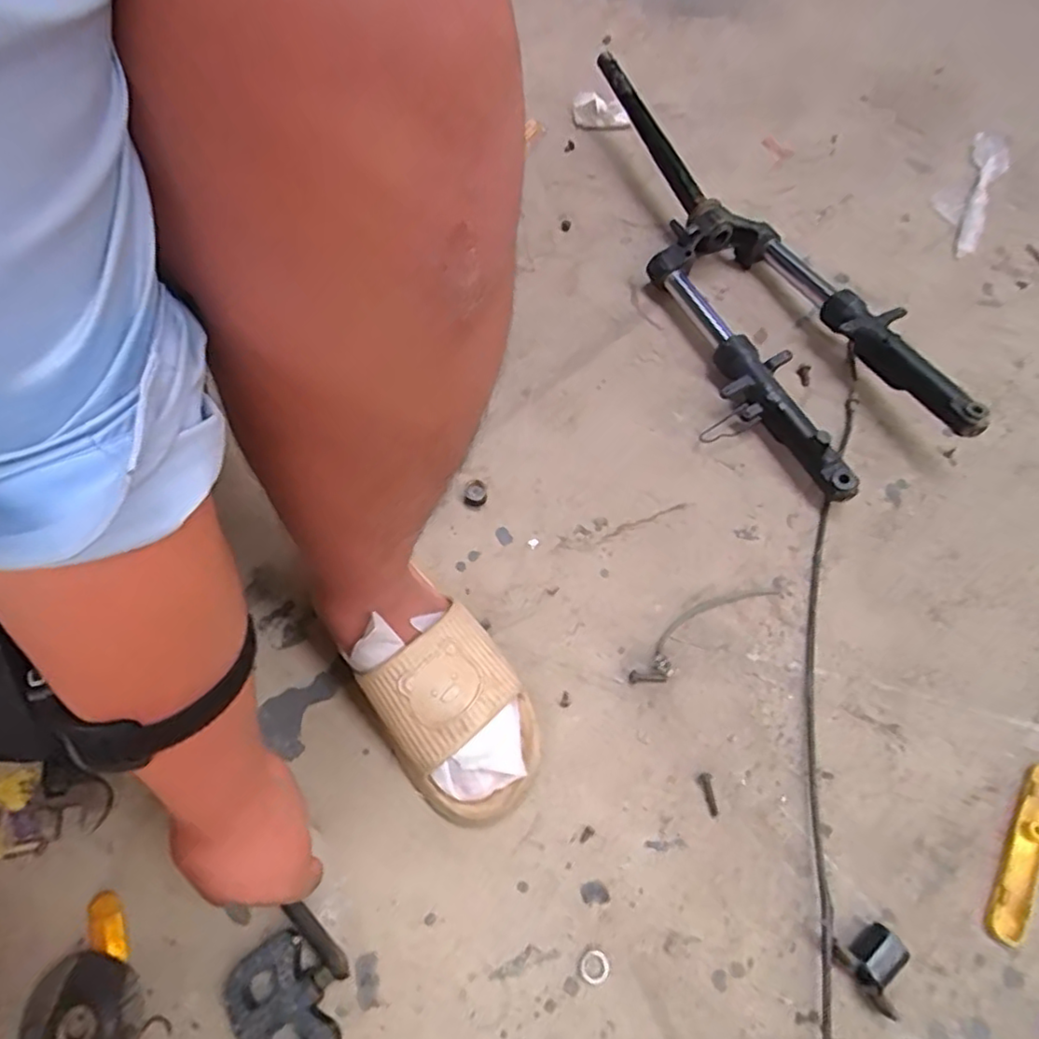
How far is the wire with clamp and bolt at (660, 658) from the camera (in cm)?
60.0
